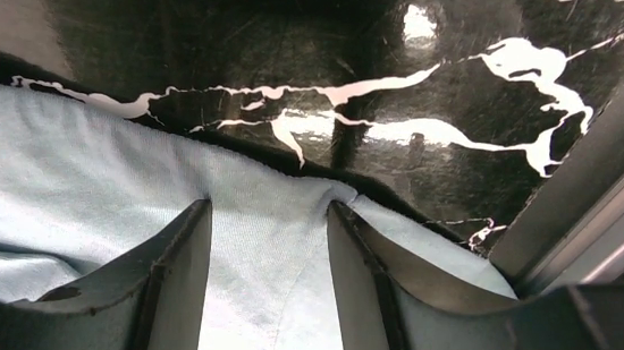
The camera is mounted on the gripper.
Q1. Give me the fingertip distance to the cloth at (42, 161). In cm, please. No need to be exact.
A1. 7 cm

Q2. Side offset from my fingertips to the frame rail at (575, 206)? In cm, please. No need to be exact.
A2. right 10 cm

